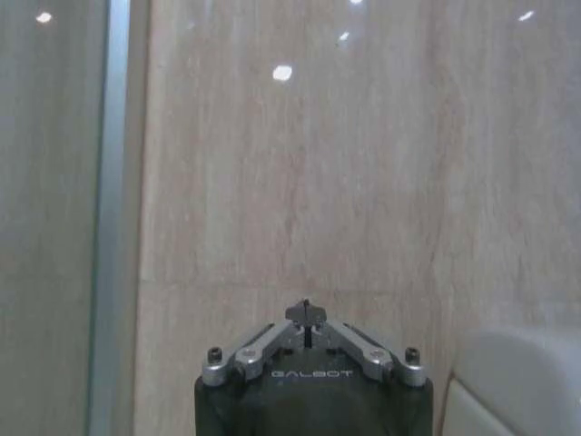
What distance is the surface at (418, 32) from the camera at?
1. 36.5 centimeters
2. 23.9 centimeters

1

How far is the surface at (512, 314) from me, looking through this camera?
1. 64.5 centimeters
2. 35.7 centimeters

2

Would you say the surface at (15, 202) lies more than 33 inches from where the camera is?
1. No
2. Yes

1

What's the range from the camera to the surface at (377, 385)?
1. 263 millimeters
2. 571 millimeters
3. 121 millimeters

3

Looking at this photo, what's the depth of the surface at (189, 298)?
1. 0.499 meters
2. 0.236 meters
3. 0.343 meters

3

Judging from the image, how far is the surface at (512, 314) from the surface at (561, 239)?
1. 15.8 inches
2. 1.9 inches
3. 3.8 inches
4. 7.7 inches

3

